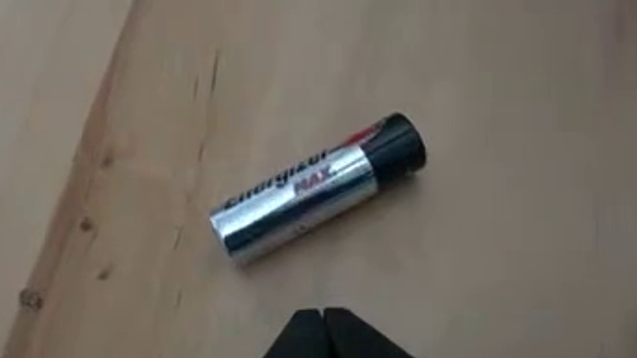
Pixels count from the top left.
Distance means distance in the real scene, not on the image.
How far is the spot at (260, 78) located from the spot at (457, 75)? ~50 millimetres.
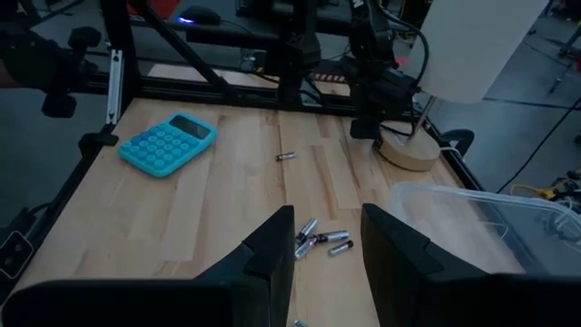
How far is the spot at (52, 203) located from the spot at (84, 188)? ~46 millimetres.
